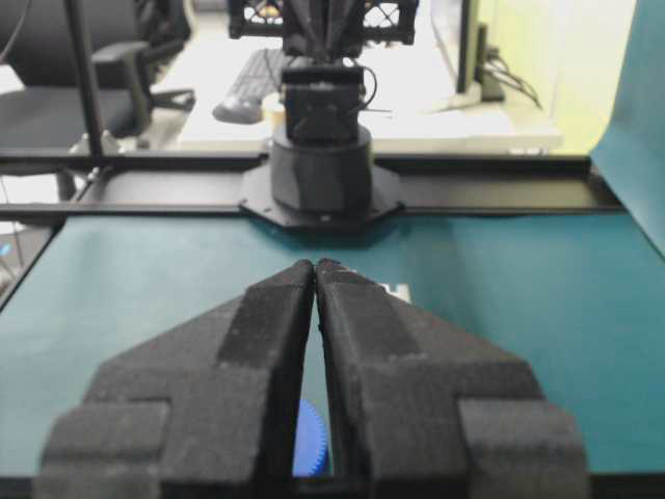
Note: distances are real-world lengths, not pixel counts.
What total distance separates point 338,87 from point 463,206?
245mm

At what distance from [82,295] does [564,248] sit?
19.78 inches

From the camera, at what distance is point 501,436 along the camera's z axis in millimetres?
76

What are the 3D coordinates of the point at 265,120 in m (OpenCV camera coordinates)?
(-0.106, -0.234, 1.133)

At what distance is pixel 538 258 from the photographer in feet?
2.34

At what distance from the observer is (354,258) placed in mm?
714

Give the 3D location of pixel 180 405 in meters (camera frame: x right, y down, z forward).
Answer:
(-0.018, 0.018, 0.083)

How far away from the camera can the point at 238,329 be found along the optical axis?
0.11m

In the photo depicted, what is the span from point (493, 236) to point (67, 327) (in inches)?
17.89

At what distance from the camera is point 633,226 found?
77.7 centimetres

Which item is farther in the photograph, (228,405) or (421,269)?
(421,269)

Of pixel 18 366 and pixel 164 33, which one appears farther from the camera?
pixel 164 33

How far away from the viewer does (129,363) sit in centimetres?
9.6

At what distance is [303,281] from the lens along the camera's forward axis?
5.42 inches

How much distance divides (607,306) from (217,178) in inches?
20.04

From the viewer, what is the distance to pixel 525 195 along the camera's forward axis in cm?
84.2

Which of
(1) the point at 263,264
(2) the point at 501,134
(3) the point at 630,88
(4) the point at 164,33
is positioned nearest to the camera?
(1) the point at 263,264

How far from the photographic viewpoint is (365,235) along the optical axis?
2.483 ft

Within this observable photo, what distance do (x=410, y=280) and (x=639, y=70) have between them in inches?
14.03

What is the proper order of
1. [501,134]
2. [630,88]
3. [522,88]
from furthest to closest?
1. [522,88]
2. [501,134]
3. [630,88]

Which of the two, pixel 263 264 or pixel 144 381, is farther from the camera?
pixel 263 264

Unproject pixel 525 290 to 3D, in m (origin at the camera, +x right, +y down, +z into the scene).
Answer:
(0.193, 0.031, 0.662)

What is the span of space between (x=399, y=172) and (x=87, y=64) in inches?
16.50
